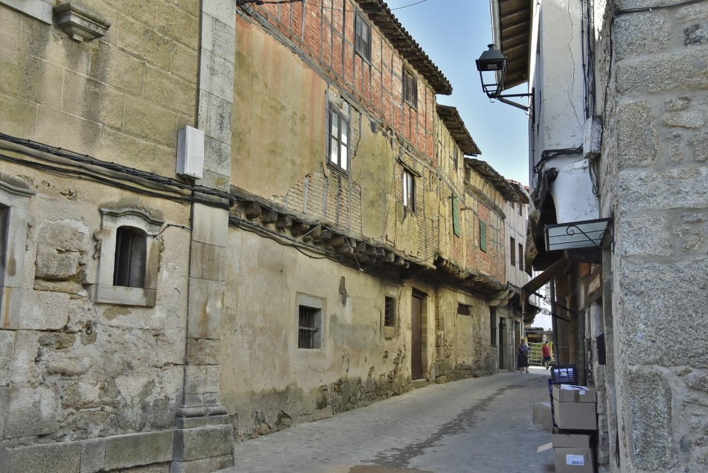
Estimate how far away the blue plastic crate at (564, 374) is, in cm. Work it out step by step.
Endpoints: (550, 374), (577, 374)
True size ≈ 31.0 cm
Size in the image = 577 - 550 = 27 px
Focal length ≈ 680 px
Distance from the camera = focal length × true size / size in the image = 680 × 31.0 / 27 = 780.7 cm
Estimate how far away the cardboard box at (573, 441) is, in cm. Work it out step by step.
Endpoints: (551, 440), (589, 441)
True size ≈ 37.8 cm
Size in the image = √((589 - 551)² + (441 - 440)²) = 38 px
Distance from the camera = focal length × true size / size in the image = 680 × 37.8 / 38 = 676.4 cm
